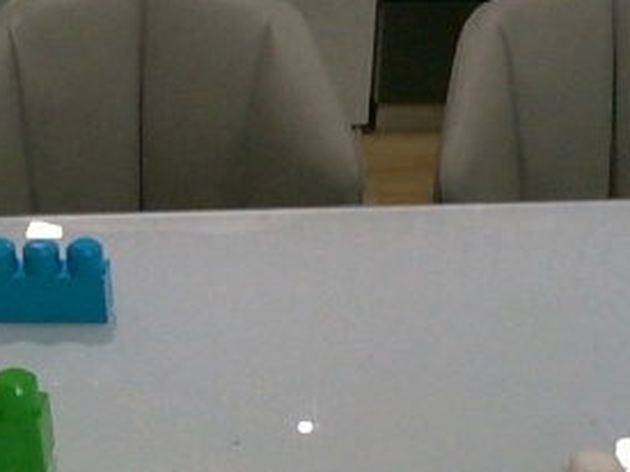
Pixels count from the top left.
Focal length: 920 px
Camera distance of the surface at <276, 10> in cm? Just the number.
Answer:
106.5
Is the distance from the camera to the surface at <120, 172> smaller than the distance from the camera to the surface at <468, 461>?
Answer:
No.
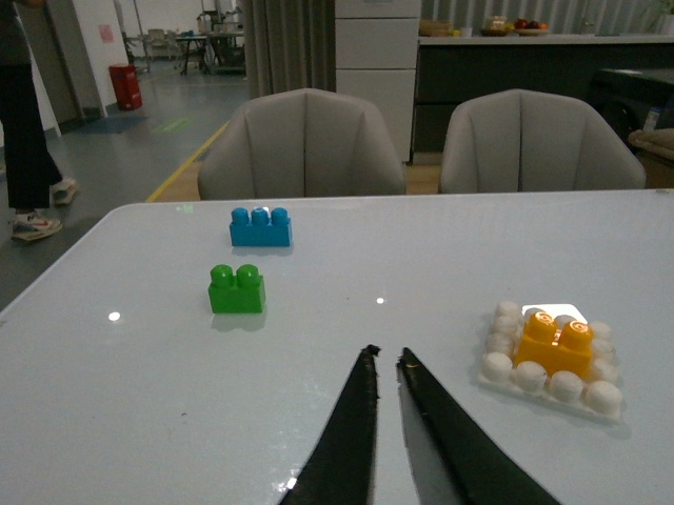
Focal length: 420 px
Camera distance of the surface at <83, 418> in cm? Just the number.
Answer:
40.7
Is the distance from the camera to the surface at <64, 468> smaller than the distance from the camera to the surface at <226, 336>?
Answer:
Yes.
